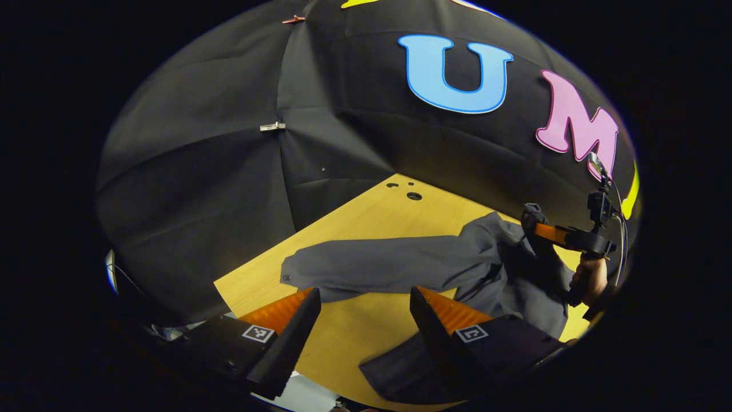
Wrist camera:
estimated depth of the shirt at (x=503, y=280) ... 0.262 m
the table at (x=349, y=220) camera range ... 0.471 m
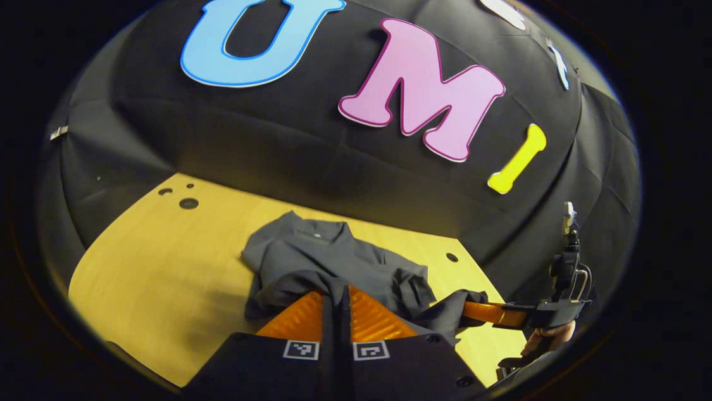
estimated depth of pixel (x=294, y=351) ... 0.058 m
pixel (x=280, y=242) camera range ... 0.377 m
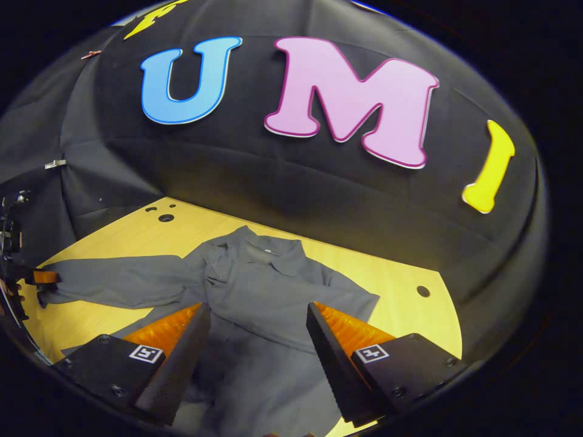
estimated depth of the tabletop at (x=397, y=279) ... 0.494 m
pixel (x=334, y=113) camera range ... 0.342 m
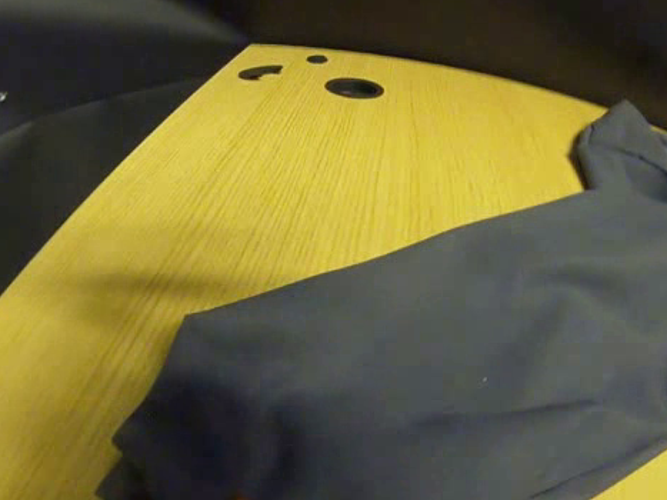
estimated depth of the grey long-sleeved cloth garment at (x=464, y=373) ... 0.173 m
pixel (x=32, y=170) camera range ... 0.448 m
